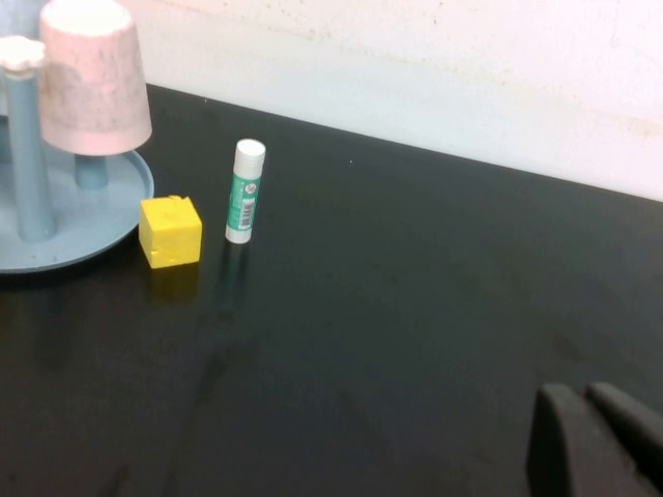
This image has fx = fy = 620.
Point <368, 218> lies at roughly 0.460 m from the camera.
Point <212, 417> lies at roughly 0.310 m from the camera.
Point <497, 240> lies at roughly 0.477 m from the camera.
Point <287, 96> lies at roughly 0.536 m from the camera.
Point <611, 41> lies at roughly 0.491 m from the camera.
